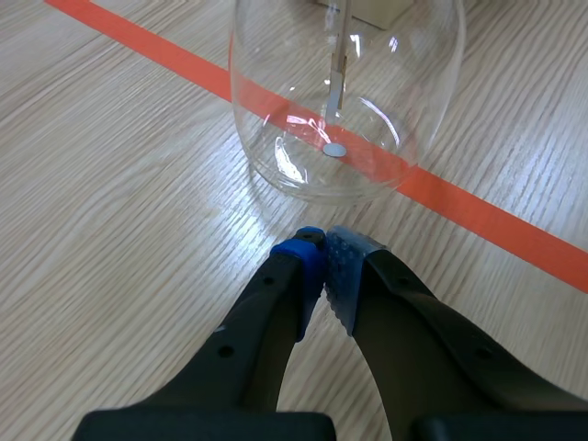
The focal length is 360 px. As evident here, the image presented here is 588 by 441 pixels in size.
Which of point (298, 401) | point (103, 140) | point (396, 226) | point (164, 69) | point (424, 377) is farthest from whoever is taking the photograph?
point (164, 69)

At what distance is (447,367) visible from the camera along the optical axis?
3.25 inches

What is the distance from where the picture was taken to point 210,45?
0.233 meters

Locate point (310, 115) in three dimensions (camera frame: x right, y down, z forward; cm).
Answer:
(0.7, -6.3, 20.2)

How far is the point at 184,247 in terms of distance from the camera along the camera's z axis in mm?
165

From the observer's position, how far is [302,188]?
0.177 metres

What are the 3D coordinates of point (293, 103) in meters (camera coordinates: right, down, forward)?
(-0.002, -0.071, 0.206)

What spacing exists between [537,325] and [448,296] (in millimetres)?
37

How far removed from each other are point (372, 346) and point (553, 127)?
171 millimetres

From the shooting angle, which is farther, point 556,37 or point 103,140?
point 556,37

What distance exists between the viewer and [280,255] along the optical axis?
0.427 feet

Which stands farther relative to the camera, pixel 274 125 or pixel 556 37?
pixel 556 37

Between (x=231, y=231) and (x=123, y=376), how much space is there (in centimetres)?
7.3

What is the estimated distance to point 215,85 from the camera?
8.46 inches

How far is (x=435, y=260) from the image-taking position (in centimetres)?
16.2

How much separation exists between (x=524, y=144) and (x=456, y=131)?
36 millimetres

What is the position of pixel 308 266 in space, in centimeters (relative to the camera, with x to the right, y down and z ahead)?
(0.4, 1.4, 13.3)

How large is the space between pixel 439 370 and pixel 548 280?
0.345ft

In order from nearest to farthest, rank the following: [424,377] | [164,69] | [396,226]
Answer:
1. [424,377]
2. [396,226]
3. [164,69]

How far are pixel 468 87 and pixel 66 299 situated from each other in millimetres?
240

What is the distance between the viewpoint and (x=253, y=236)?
0.168 m

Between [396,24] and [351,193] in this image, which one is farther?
[396,24]

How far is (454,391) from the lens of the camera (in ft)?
0.264
